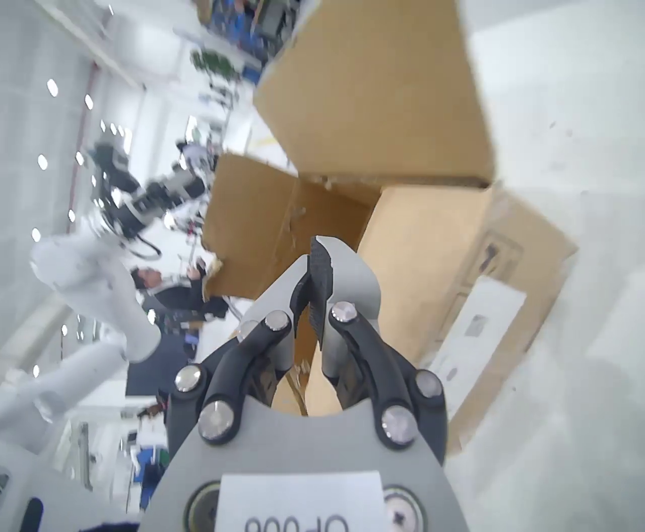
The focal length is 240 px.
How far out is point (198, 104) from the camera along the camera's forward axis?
6.419 metres

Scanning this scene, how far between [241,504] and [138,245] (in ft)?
1.559

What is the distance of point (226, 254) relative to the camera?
1.262ft

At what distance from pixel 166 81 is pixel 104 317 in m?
8.095

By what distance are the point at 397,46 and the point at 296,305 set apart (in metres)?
0.123

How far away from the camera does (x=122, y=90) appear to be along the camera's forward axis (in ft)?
18.447

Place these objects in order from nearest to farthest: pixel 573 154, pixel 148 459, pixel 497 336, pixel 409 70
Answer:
pixel 409 70 < pixel 497 336 < pixel 573 154 < pixel 148 459

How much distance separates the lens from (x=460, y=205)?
5.37 inches

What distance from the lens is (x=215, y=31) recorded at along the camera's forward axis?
15.609ft

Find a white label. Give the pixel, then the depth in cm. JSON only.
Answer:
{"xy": [484, 315], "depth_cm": 15.7}

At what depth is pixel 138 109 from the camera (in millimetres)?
5860

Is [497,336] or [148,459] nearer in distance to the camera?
[497,336]

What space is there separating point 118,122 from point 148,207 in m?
7.728

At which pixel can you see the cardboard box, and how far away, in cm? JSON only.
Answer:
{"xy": [514, 241], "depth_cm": 14.6}

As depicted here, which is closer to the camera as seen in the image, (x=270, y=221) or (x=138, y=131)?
(x=270, y=221)

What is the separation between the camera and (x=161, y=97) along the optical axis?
6039 millimetres

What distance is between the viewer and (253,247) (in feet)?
1.293

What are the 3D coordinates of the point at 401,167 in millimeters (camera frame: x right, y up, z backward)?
(58, 59, -166)

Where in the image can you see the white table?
(579,403)

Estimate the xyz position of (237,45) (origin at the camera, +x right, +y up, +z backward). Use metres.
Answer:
(-1.667, 4.394, -4.929)
